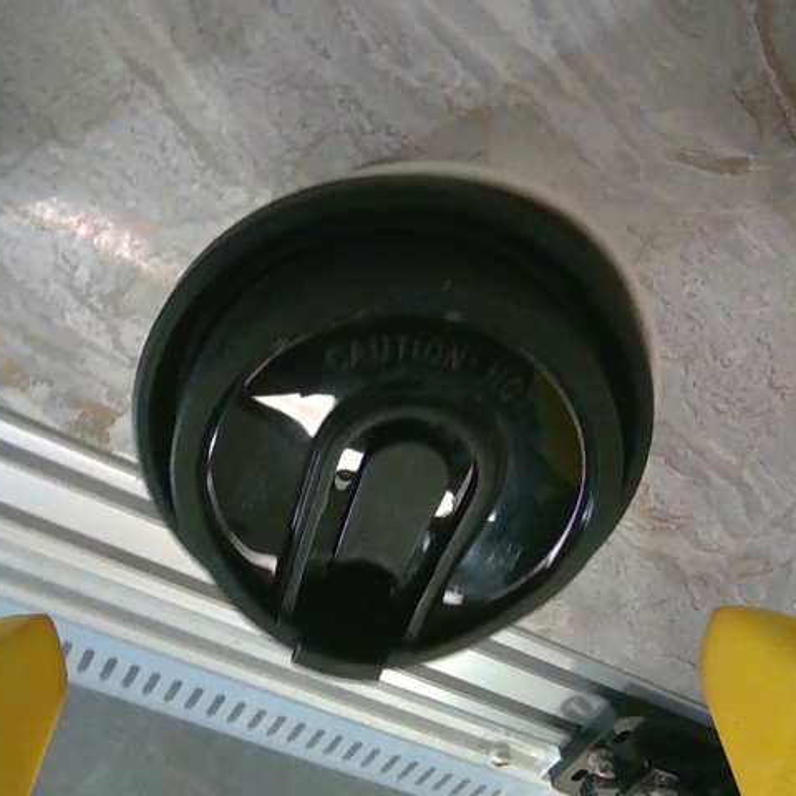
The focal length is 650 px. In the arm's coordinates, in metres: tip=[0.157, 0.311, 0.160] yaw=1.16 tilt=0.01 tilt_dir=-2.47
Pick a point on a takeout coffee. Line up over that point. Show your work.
Takeout coffee: pixel (392, 417)
Going straight down, the gripper lands at: (383, 528)
Offset right in the image ~ 0.002 m
Offset up in the image ~ 0.024 m
Image right, in the arm's axes = (cos(yaw), sin(yaw)) = (cos(1.16), sin(1.16)) = (0.399, 0.917)
Image up, in the arm's axes = (-sin(yaw), cos(yaw)) = (-0.917, 0.399)
Move = offset right * image right + offset up * image up = 0.002 * (0.399, 0.917) + 0.024 * (-0.917, 0.399) = (-0.021, 0.011) m
Goal = tip + move = (0.157, 0.311) + (-0.021, 0.011) = (0.136, 0.322) m
Distance to move = sqrt((-0.021)**2 + 0.011**2) = 0.024 m
Already lined up (within 0.02 m)? 0.024 >= 0.02, so no
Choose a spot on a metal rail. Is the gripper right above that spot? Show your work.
Metal rail: pixel (176, 597)
Going straight down, the gripper lands at: (383, 528)
Offset right in the image ~ -0.093 m
Offset up in the image ~ -0.127 m
Image right, in the arm's axes = (cos(yaw), sin(yaw)) = (cos(1.16), sin(1.16)) = (0.399, 0.917)
Image up, in the arm's axes = (-sin(yaw), cos(yaw)) = (-0.917, 0.399)
Move = offset right * image right + offset up * image up = -0.093 * (0.399, 0.917) + (-0.127) * (-0.917, 0.399) = (0.079, -0.136) m
Goal = tip + move = (0.157, 0.311) + (0.079, -0.136) = (0.236, 0.175) m
Distance to move = sqrt(0.079**2 + (-0.136)**2) = 0.157 m
Lined up (within 0.02 m)? 0.157 >= 0.02, so no
